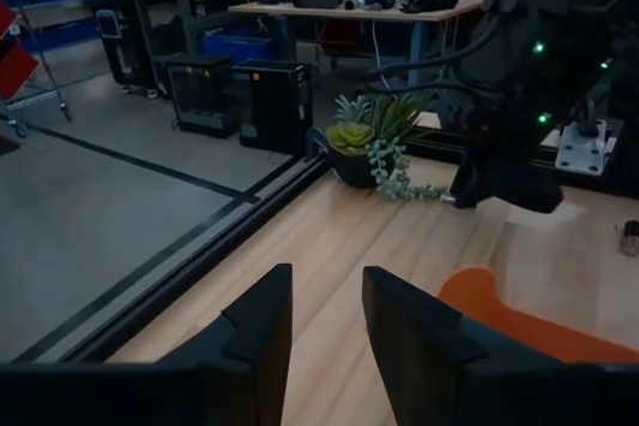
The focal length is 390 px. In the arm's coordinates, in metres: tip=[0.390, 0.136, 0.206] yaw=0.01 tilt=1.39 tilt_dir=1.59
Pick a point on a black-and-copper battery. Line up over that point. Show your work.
Black-and-copper battery: at (631, 246)
Going straight down, the gripper lands: below the image
Error right in the image ≈ 0.331 m
Error up in the image ≈ 0.240 m
Image right, in the arm's axes = (cos(yaw), sin(yaw)) = (cos(0.01), sin(0.01)) = (1.000, 0.010)
Image up, in the arm's axes = (-sin(yaw), cos(yaw)) = (-0.010, 1.000)
Move = error right × image right + error up × image up = 0.331 × (1.000, 0.010) + 0.240 × (-0.010, 1.000) = (0.329, 0.243) m
Goal = tip + move = (0.390, 0.136) + (0.329, 0.243) = (0.719, 0.379) m
Length of the move = √(0.329² + 0.243²) = 0.409 m
Already lined up (within 0.02 m)? 0.409 ≥ 0.02, so no
